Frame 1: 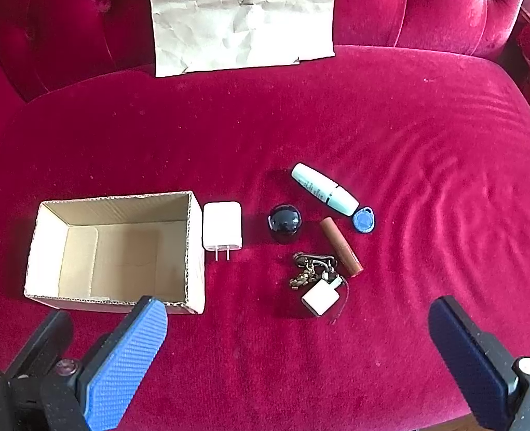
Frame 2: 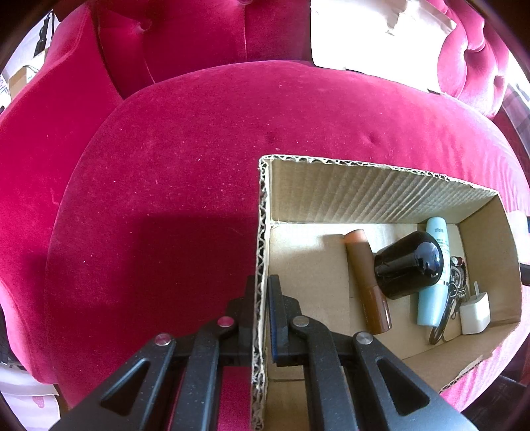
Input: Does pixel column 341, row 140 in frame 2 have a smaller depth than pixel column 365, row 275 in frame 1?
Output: yes
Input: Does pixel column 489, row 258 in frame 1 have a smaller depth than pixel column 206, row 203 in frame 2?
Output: no
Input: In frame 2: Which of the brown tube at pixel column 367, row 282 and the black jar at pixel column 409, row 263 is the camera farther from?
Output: the brown tube
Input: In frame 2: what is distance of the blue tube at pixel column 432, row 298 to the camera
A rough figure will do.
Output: about 107 mm
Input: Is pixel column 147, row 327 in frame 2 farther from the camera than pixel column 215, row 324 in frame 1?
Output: no
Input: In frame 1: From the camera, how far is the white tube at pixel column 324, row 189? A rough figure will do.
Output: about 372 mm
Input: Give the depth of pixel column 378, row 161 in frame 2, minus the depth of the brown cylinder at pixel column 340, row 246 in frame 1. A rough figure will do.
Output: -184 mm
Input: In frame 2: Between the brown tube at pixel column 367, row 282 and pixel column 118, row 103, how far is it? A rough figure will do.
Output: about 507 mm
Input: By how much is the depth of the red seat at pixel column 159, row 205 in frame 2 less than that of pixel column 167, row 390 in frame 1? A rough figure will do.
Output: 152 mm
